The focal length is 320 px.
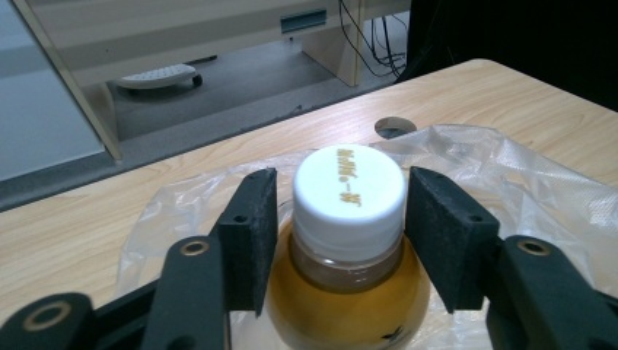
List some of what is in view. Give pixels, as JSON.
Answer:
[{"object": "clear plastic bag", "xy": [509, 190]}]

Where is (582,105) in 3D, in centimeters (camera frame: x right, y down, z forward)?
(34.5, -8.8, 39.7)

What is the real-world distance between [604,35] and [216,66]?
174.4 cm

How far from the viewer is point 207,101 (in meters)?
1.602

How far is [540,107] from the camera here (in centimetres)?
39.8

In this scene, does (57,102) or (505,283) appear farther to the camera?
(57,102)

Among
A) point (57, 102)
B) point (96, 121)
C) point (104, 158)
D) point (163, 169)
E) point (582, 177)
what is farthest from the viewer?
point (104, 158)

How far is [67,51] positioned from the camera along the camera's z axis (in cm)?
101.6

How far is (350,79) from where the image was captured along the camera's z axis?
163.2 cm

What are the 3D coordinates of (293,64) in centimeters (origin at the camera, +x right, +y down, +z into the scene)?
(-9.3, -65.1, 186.5)

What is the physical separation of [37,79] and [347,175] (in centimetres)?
130.9

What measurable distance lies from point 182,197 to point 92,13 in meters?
1.125

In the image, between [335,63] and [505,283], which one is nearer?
[505,283]

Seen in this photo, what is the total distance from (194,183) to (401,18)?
1.818 meters

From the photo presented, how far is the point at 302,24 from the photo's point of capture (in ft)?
4.366

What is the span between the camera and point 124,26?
1.050 meters

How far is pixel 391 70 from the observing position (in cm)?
171.3

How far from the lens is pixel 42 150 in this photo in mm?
1139
